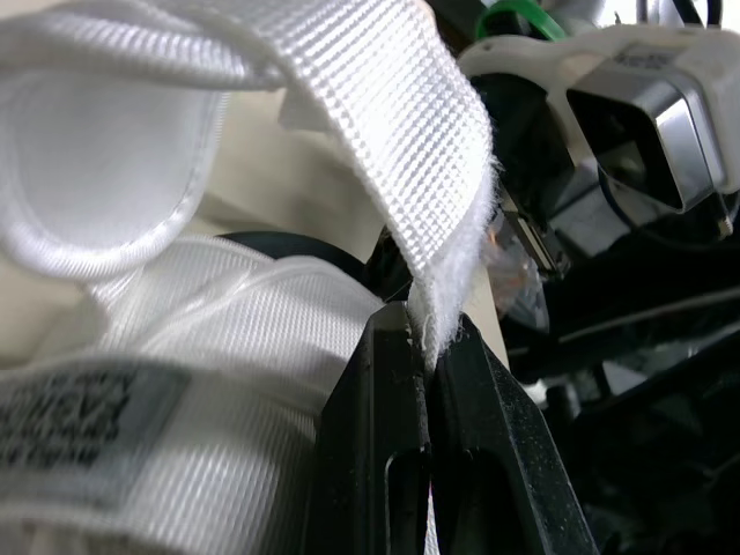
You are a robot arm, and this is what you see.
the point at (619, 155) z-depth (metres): 0.14
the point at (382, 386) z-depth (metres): 0.06
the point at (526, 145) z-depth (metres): 0.16
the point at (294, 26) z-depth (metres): 0.06
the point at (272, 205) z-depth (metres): 0.20
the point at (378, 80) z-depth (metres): 0.06
